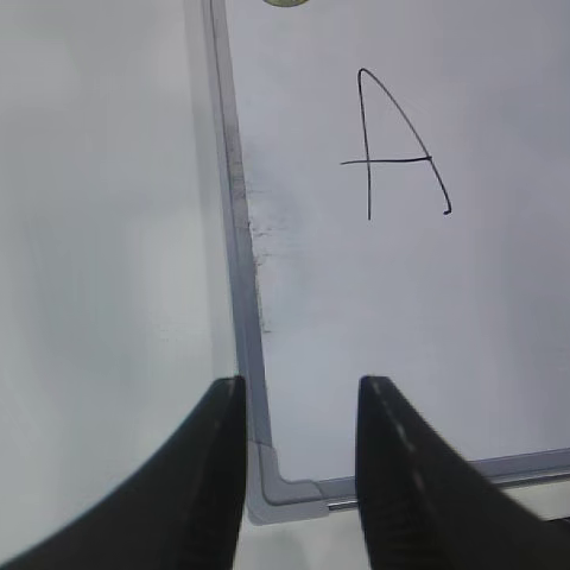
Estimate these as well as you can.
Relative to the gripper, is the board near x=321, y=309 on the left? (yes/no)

no

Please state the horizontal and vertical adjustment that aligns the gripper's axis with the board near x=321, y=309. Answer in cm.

right: 1.5 cm, down: 8.8 cm

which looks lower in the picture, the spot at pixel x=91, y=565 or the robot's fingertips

the spot at pixel x=91, y=565

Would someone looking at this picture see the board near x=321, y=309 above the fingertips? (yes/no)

yes

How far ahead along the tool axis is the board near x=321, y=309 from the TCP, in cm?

24.7 cm

